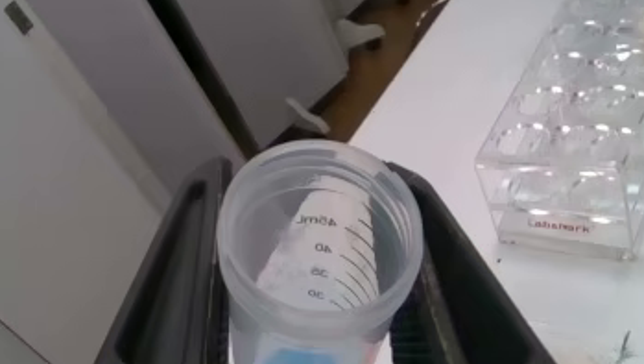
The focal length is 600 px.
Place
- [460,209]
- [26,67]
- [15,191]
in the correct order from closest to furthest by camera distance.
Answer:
[460,209]
[26,67]
[15,191]

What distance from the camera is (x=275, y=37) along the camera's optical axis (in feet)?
5.896

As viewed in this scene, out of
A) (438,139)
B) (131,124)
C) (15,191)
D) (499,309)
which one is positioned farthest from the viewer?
(131,124)

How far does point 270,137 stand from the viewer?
1.865m

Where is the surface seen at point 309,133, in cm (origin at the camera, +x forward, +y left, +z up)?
(191.2, 4.7, 15.0)

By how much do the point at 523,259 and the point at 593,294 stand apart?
47 mm

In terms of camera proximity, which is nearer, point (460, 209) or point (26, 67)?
point (460, 209)

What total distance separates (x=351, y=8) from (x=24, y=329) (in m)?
1.725

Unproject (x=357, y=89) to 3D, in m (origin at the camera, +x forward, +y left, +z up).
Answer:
(2.002, -0.108, 0.301)

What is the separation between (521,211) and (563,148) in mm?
47

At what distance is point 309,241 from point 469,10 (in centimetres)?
60.0

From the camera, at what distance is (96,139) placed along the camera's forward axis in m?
0.908

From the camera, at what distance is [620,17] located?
44.0 centimetres

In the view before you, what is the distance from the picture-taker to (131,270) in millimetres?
1064

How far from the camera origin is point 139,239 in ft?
3.364

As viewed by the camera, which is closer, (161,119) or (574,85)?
(574,85)

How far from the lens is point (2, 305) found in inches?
41.43

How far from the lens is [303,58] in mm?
1882

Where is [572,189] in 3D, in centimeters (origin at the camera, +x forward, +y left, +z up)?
(35.5, -13.9, -0.5)

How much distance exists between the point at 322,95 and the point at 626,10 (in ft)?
5.073

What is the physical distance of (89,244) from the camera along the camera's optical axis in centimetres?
101.4

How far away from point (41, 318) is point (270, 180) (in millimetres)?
1151
